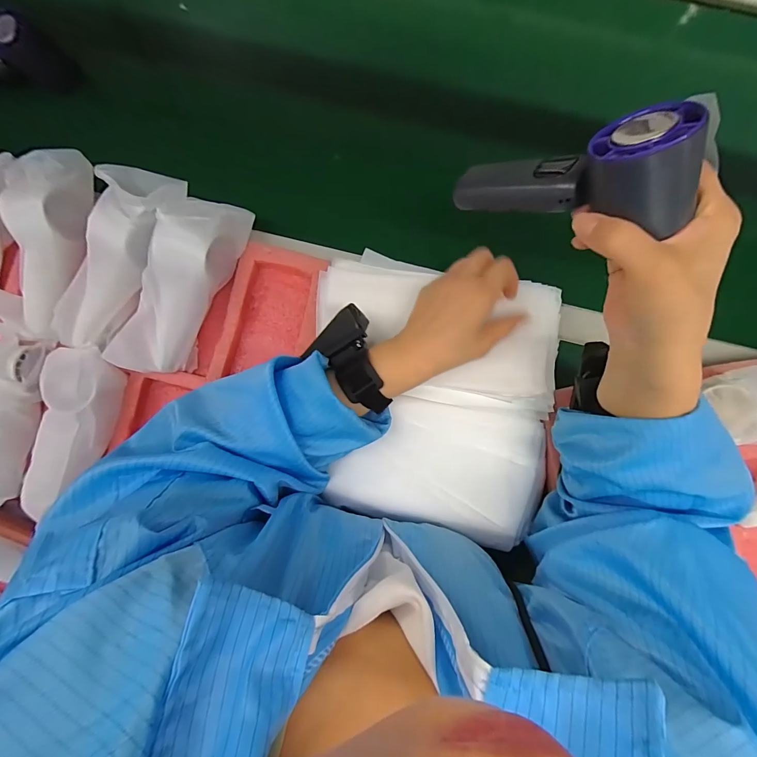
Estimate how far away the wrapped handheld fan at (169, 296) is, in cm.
37.8
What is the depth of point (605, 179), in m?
0.208
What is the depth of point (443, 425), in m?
0.366
